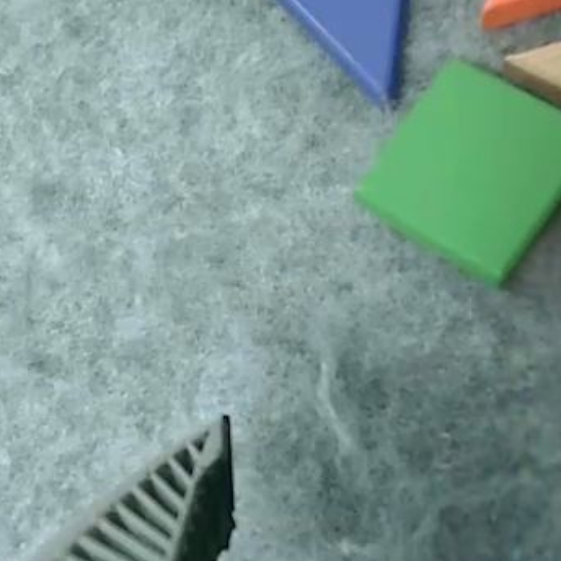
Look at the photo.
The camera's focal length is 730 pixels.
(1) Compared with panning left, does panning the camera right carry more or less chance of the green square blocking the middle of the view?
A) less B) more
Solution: B)
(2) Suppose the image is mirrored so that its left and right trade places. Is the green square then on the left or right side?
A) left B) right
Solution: A)
